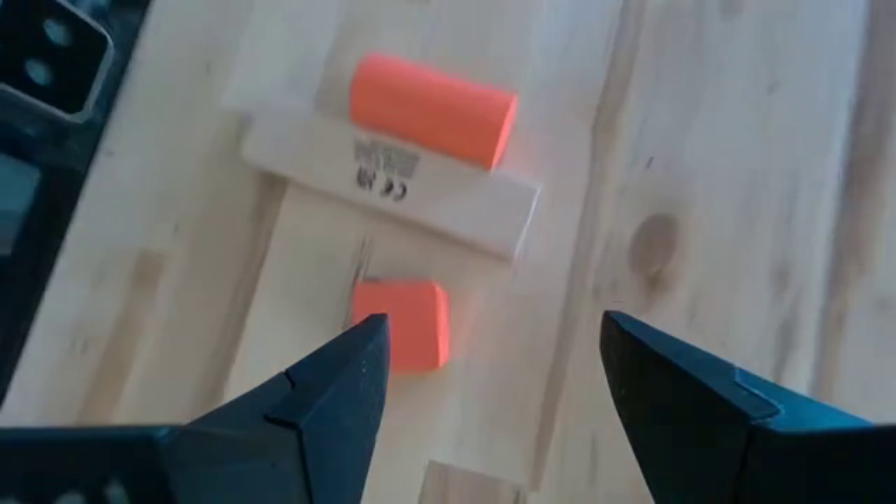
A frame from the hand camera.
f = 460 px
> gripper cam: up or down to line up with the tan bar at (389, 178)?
Up.
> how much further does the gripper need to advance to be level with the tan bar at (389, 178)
87 millimetres.
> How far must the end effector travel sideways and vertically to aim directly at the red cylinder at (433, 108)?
Left by 20 millimetres / up by 46 millimetres.
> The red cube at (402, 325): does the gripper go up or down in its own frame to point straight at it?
Down.
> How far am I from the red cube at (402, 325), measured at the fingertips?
56 millimetres.
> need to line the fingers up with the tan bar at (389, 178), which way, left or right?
Left.
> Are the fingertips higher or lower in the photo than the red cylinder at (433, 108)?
Lower.
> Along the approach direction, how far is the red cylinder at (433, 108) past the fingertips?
88 millimetres.
